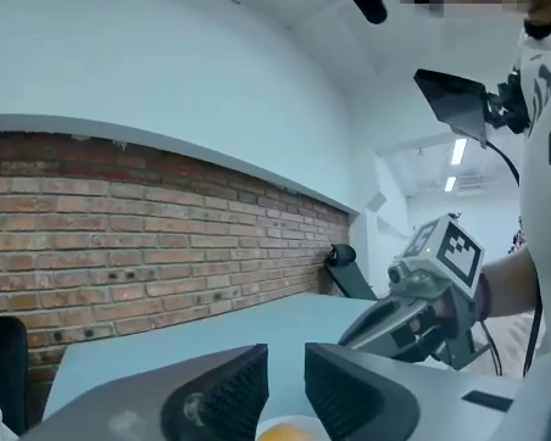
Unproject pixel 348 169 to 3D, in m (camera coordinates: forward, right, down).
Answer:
(1.735, 0.696, -0.507)

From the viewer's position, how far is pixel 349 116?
2.072m

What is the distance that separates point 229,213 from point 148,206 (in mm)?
362

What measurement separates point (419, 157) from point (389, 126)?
219.0 cm

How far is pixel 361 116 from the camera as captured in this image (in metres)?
1.973

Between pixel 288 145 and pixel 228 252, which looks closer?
pixel 228 252

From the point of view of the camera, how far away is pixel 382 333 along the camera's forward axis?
137mm

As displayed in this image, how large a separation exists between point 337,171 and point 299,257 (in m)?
0.836

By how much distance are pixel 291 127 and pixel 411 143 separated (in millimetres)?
1434

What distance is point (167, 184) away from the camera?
27.12 inches

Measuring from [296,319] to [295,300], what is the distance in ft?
1.036

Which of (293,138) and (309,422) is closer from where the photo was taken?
(309,422)

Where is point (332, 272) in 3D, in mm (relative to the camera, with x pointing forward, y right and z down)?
(1205, 395, 352)

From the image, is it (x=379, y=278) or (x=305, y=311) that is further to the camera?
(x=379, y=278)

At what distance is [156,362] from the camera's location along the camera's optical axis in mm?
336

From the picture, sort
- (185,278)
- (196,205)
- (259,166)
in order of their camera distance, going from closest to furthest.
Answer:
(185,278)
(196,205)
(259,166)

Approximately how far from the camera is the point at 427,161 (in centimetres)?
322.1

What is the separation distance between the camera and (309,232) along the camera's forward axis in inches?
51.94

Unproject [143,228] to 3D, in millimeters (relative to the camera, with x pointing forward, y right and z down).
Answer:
(596, -480, 13)

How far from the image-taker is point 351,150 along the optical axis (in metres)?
1.933

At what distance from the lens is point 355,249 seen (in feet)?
5.842

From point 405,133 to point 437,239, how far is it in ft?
6.949

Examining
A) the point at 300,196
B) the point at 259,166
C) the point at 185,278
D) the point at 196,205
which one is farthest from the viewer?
the point at 300,196
